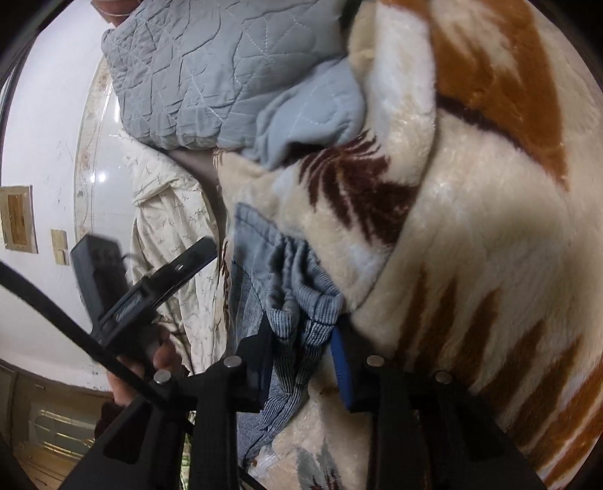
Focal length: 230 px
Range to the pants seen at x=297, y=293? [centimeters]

11.5 centimeters.

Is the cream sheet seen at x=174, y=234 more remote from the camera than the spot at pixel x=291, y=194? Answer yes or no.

Yes.

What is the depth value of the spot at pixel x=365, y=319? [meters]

0.098 meters.

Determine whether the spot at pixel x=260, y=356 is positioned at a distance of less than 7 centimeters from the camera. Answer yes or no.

No.

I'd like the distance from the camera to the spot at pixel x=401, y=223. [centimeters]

8.3 centimeters.

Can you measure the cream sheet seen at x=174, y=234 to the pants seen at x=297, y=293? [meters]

0.484 meters.

